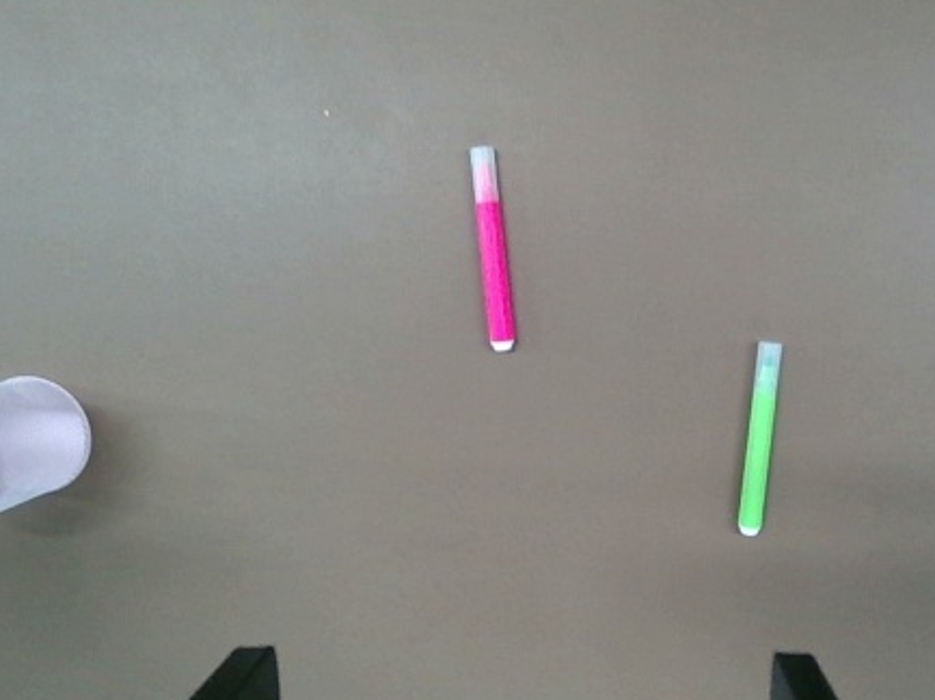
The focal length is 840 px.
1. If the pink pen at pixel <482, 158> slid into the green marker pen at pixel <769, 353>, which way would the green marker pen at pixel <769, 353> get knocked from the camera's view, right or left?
right
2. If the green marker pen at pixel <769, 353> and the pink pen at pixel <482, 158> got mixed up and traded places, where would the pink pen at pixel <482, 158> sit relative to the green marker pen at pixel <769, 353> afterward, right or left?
right
